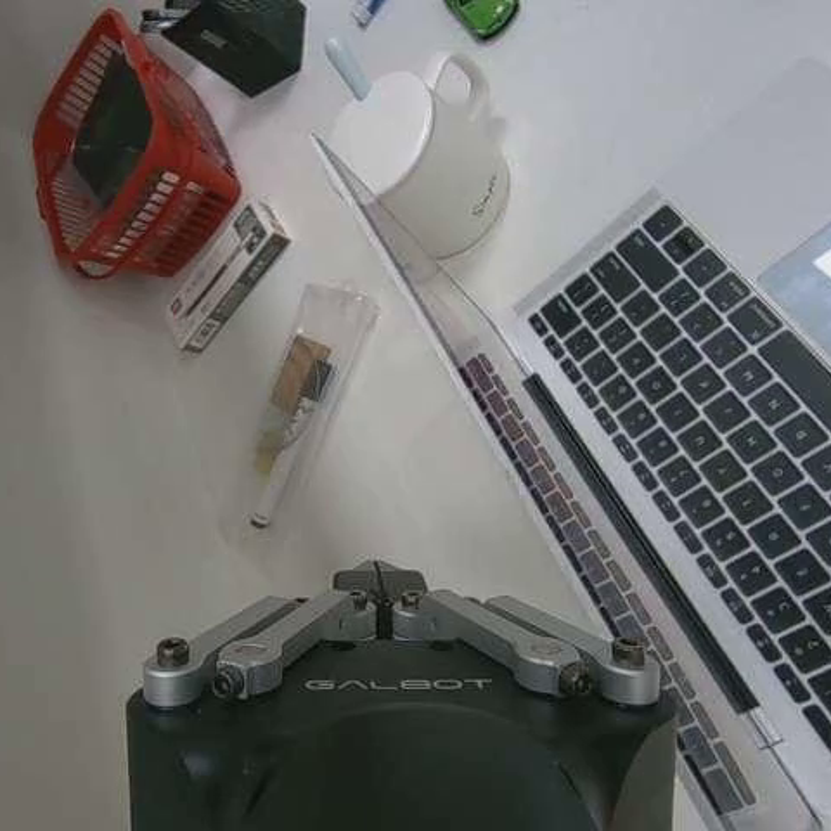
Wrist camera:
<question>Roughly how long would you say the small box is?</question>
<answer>15.2 cm</answer>
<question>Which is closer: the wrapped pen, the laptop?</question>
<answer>the laptop</answer>
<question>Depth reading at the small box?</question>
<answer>61.5 cm</answer>
